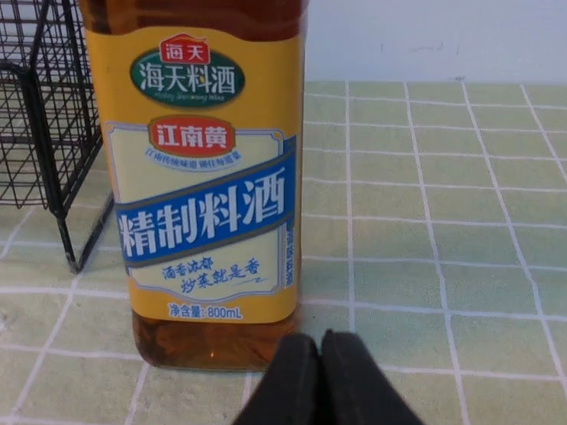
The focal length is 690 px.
the surface at (134,236) depth (from camera) - 280 mm
distance to the surface at (468,117) minus distance to the surface at (472,268) - 153 mm
depth at the surface at (270,26) - 222 mm
the surface at (492,210) or the surface at (226,278) farther away - The surface at (492,210)
the surface at (167,384) depth from viewpoint - 326 mm
est. distance the surface at (468,117) to the surface at (226,278) - 328 mm
